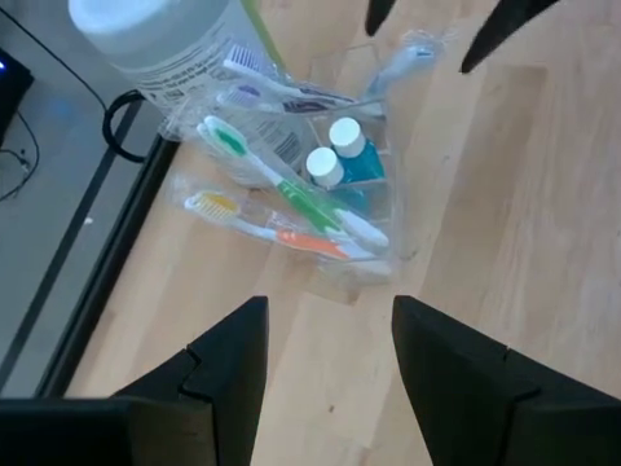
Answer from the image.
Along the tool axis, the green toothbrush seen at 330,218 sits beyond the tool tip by 19 centimeters.
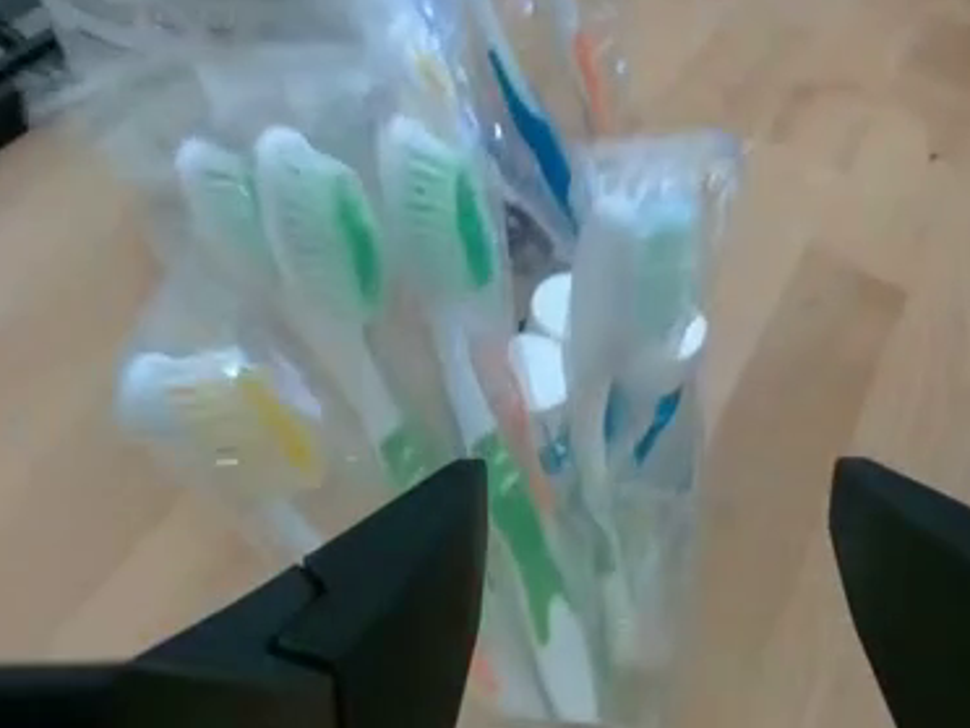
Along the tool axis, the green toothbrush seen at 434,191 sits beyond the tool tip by 3 centimeters.
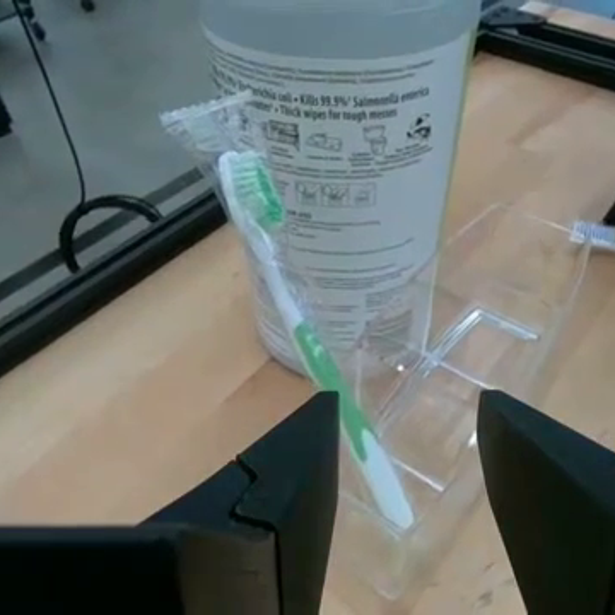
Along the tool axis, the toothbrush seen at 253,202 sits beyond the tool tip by 9 centimeters.
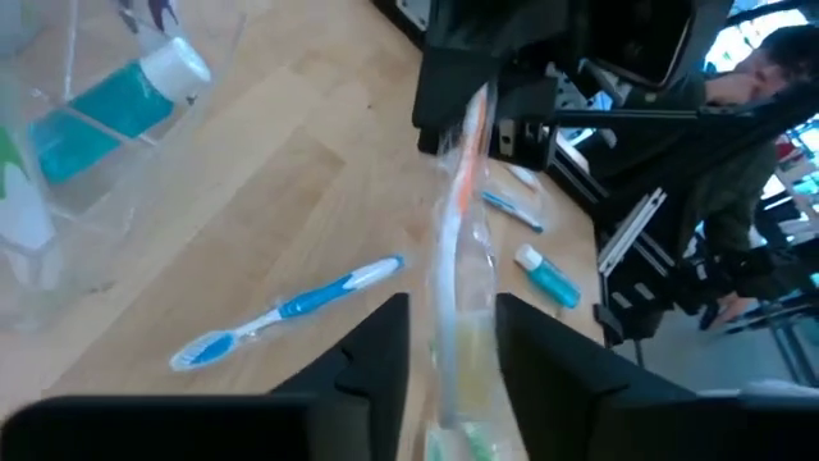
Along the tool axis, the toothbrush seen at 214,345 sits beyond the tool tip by 8 centimeters.
